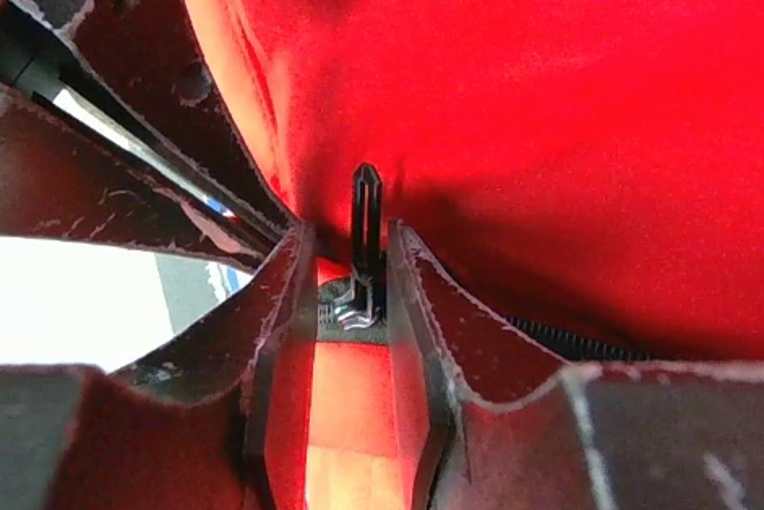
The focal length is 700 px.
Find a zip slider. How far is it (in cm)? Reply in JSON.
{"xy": [351, 314], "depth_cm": 15.6}
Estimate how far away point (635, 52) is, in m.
0.113
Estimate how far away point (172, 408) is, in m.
0.043
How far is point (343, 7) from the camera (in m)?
0.168
